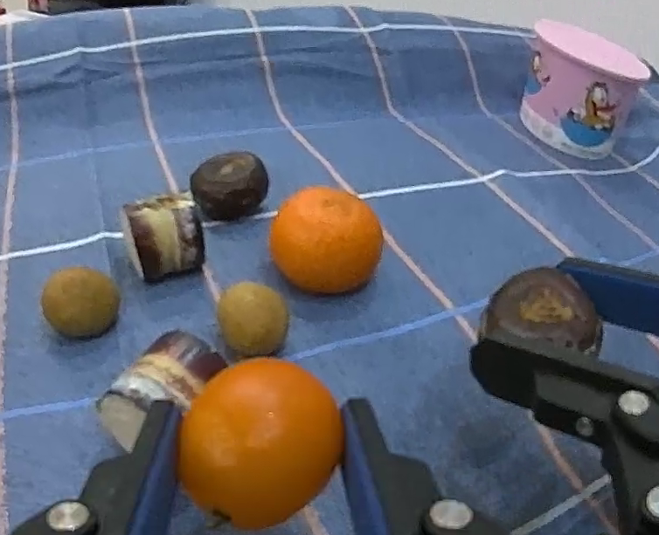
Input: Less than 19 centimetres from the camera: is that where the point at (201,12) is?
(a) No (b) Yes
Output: a
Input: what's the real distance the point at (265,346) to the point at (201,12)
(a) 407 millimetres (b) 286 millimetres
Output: b
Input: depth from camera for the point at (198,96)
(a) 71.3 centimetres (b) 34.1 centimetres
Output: b
